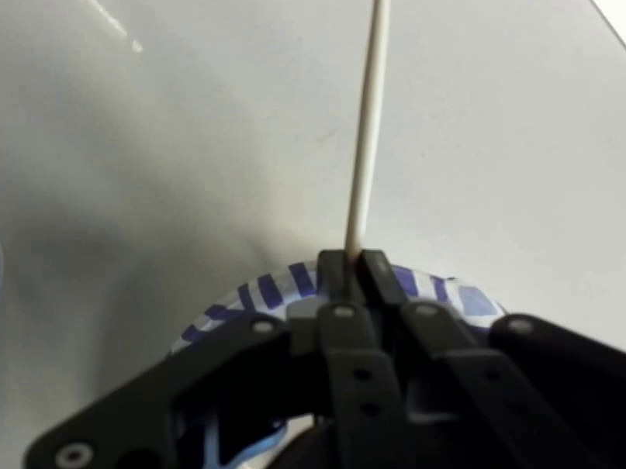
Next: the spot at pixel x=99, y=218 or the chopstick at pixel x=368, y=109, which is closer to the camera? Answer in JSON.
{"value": "chopstick at pixel x=368, y=109"}
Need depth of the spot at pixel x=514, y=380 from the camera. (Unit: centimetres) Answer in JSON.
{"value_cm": 10.1}
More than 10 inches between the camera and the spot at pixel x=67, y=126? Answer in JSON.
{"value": false}
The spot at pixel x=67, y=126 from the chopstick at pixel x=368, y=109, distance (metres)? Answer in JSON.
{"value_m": 0.117}
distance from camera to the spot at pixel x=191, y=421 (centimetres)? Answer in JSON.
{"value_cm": 9.5}
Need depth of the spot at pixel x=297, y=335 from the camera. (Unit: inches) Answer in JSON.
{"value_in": 5.0}
